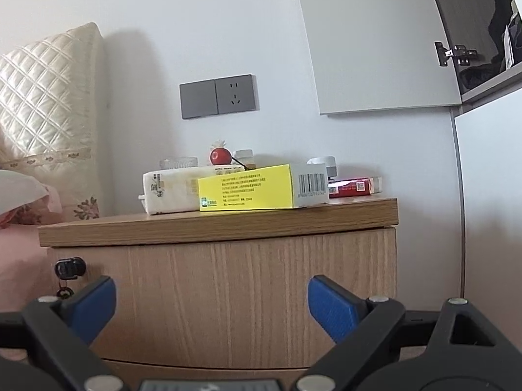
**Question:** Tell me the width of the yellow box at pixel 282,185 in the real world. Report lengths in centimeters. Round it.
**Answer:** 4

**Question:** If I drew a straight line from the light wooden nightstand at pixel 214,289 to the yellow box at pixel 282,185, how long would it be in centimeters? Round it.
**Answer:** 12

